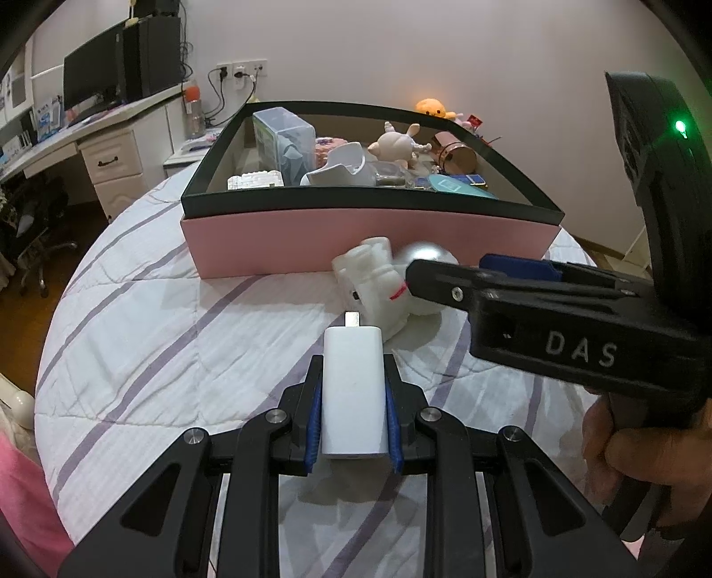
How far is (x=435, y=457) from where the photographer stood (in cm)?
6.3

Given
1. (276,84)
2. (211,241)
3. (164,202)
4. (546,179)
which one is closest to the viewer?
(211,241)

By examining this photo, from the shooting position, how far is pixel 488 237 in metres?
0.176

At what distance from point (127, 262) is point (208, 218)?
0.096 metres

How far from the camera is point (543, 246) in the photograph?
19.7 centimetres

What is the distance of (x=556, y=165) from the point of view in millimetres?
1240

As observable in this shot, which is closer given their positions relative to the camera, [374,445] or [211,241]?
[374,445]

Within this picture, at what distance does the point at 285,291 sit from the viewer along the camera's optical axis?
15.9cm

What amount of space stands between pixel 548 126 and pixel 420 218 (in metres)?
1.702

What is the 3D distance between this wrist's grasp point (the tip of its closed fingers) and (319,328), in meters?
0.027

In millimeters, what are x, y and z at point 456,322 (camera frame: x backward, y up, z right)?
(-162, -18, 67)

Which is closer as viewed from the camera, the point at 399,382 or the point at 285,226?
the point at 399,382

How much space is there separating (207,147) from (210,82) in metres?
0.396

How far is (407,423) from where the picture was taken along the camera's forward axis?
76mm

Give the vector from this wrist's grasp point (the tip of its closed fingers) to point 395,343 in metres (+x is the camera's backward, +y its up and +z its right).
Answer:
(-0.017, 0.007, 0.026)

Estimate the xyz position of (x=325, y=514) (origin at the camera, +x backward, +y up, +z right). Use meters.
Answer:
(-0.085, -0.091, -0.010)

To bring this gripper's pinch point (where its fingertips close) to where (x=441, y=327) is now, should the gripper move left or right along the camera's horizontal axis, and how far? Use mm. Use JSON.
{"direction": "right", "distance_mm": 56}

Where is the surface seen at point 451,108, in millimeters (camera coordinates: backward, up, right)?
(-1065, 911, 503)

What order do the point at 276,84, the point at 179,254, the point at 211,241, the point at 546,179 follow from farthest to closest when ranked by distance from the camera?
the point at 546,179 > the point at 276,84 > the point at 179,254 > the point at 211,241

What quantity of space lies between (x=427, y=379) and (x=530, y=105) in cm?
165.0

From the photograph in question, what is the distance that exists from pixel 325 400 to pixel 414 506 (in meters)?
0.067

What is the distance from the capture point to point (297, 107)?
274 millimetres

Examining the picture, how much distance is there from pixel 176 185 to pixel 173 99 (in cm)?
104.0

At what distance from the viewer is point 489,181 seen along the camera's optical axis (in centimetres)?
26.2

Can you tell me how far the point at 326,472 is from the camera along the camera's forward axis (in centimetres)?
9.8

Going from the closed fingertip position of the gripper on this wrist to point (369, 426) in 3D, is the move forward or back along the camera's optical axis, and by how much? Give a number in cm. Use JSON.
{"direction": "back", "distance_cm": 4.5}

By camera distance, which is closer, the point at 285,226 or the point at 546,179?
the point at 285,226
